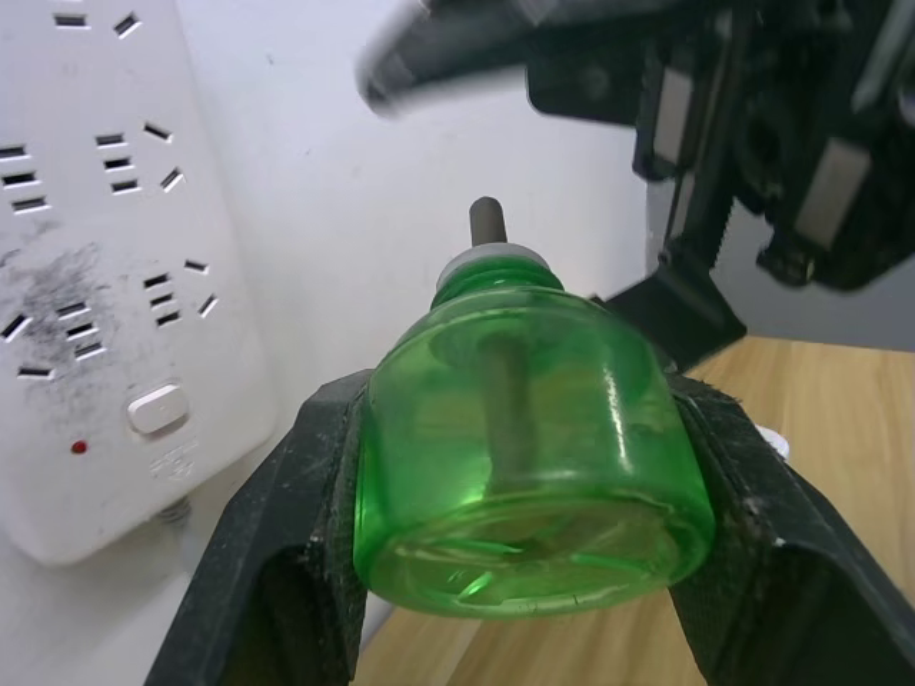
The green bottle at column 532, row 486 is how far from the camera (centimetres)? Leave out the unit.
5.8
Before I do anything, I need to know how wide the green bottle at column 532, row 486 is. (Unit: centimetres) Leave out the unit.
3.9
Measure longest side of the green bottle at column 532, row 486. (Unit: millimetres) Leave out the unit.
55
